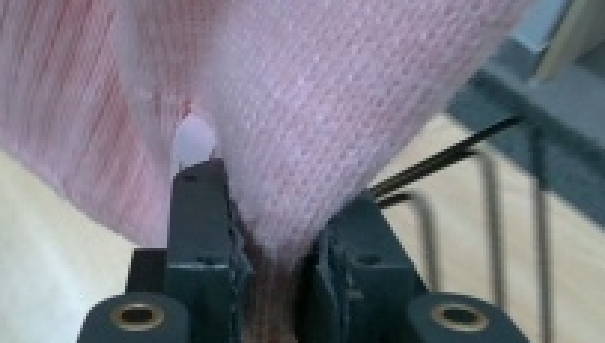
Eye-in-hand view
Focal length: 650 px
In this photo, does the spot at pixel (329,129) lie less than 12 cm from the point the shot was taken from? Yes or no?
Yes.
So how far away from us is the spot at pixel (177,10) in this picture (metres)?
0.106
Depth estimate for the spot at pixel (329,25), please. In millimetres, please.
84
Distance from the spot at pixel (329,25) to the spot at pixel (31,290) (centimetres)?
32.0
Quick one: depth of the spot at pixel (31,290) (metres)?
0.349
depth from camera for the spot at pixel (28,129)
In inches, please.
6.0
